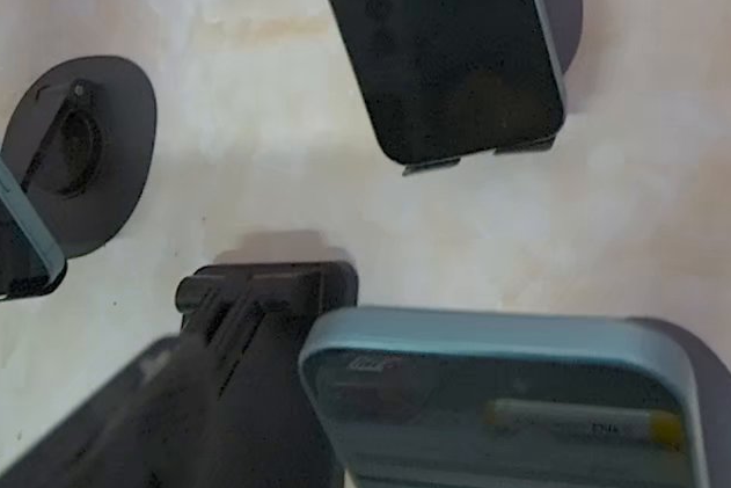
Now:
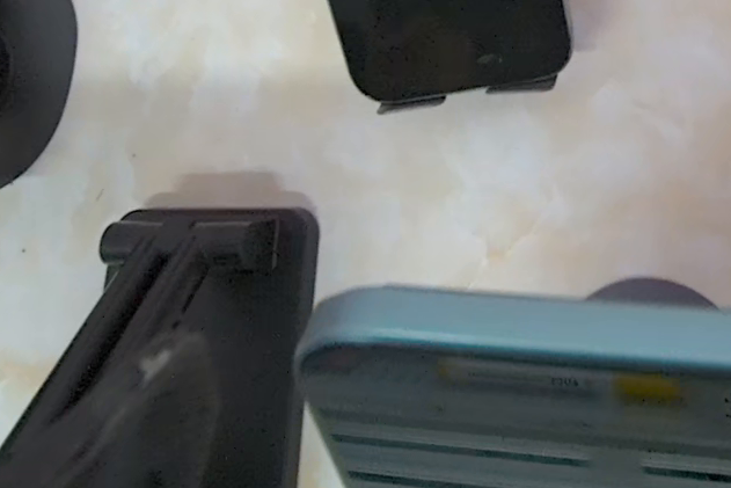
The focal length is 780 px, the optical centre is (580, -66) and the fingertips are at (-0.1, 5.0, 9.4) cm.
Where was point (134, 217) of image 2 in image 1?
[204, 271]
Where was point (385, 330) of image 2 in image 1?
[347, 342]
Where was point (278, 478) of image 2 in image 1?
out of view
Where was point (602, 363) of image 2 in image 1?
[512, 362]
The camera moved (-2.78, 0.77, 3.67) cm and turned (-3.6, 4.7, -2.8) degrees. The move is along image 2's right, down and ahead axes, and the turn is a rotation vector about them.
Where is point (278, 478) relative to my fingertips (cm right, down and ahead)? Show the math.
Match in image 1: out of view, so can't triangulate
Depth ≈ 23.3 cm
Right of the camera ≈ -9.0 cm
Down from the camera ≈ 15.2 cm
From the fingertips = (right, down, depth) − fingertips = (-9.0, 15.2, 23.3) − (-0.1, 5.0, 9.4) = (-8.9, 10.2, 13.9) cm
Between the fingers? no
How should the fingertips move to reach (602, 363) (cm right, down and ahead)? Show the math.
Match in image 1: (512, 362)
Lens distortion: small
Corrected for the turn = (512, 362) rotated by (3.6, -4.7, 2.8) degrees = (431, 299)
Parallax in x = 431 − 602 = -171 px
Pixels from centre = 431 − 580 = -149 px
Depth = (focal length × move right − pixels from centre × move ahead) / parallax = (780 × (-2.78) − (-149) × 3.67) / (-171) = (-2168.4 − (-546.83)) / (-171) = -1621.57 / (-171) = 9.5 cm
Right of the camera ≈ 0.3 cm
Down from the camera ≈ 4.9 cm
From the fingertips = (right, down, depth) − fingertips = (0.3, 4.9, 9.5) − (-0.1, 5.0, 9.4) = (0.4, -0.1, 0.1) cm
Between the fingers? yes
